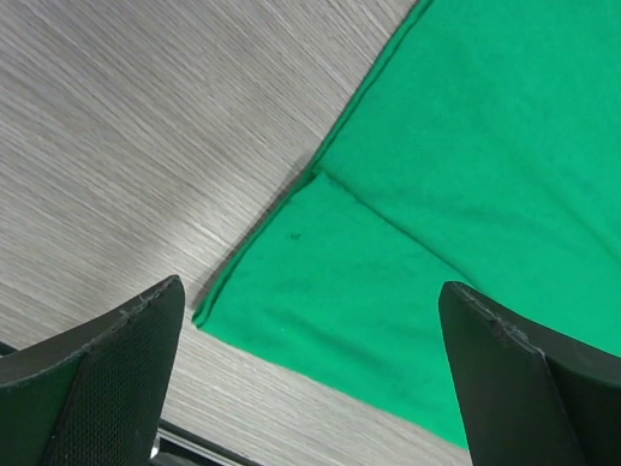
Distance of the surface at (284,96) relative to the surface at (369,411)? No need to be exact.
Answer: 23 cm
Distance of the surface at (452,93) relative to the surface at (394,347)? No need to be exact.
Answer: 17 cm
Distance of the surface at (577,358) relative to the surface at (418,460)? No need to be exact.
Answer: 34 cm
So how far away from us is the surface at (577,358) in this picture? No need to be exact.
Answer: 8 cm
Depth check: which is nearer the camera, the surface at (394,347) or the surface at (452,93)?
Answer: the surface at (452,93)
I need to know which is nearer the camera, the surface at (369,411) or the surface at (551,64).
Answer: the surface at (551,64)
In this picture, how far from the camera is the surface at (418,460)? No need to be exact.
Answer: 38 cm
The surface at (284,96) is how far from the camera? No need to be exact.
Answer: 25 cm
